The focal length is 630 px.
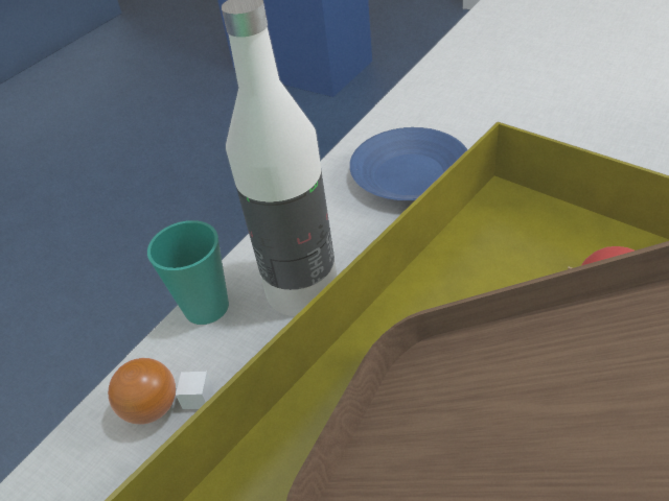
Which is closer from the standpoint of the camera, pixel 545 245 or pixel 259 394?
pixel 259 394

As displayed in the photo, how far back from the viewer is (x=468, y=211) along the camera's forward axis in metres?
0.711

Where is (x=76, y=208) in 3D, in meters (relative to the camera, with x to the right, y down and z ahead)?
(-0.786, -0.129, 1.935)

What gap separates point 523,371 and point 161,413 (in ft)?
0.993

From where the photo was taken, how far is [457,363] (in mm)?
501

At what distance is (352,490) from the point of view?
0.464 meters

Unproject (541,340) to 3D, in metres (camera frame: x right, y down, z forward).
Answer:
(0.148, 0.064, 0.452)

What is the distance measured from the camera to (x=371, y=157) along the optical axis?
787 mm

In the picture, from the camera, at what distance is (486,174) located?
0.731m

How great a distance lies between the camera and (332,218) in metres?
0.731

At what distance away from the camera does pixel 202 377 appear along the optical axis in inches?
22.16

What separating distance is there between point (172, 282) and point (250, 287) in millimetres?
103

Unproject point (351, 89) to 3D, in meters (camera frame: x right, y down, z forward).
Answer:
(0.061, -0.575, 2.261)

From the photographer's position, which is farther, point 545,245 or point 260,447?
point 545,245

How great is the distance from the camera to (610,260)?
16.81 inches

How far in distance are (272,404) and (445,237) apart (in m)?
0.264

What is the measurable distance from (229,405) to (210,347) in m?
0.123

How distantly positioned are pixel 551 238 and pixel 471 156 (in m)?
0.121

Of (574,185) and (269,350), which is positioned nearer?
(269,350)

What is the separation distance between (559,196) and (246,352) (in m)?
0.384

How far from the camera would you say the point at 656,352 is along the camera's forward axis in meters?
0.372
